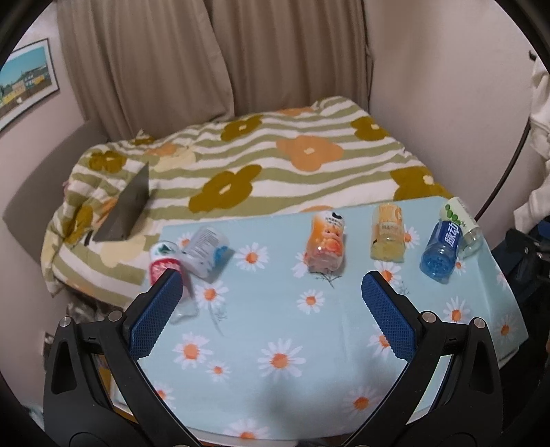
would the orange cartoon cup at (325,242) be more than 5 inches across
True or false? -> false
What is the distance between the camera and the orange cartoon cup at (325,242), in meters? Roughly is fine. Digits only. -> 0.29
